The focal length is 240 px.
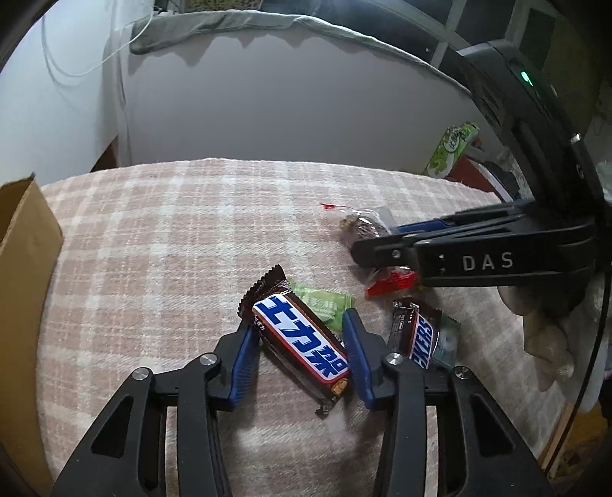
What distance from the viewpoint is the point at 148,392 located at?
2.18 inches

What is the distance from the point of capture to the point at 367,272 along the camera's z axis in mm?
165

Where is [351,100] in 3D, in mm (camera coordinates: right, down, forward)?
(143, -436, 555)

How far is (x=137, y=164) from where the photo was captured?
54.4 cm

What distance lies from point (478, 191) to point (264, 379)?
1.479 feet

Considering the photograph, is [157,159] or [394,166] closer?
[157,159]

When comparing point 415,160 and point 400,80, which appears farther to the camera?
point 415,160

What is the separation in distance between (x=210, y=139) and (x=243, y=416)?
0.653 meters

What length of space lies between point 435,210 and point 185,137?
24.43 inches

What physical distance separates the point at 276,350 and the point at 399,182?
0.790 ft

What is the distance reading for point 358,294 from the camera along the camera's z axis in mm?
152

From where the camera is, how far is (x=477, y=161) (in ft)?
2.268

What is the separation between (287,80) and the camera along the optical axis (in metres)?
0.478

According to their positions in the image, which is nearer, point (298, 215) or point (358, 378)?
point (358, 378)

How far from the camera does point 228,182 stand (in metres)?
0.192

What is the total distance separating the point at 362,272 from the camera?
16.3cm

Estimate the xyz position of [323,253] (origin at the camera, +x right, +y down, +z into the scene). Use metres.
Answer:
(0.016, 0.000, 0.167)

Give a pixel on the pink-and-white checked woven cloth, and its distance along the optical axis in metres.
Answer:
(160, 237), 0.144 metres
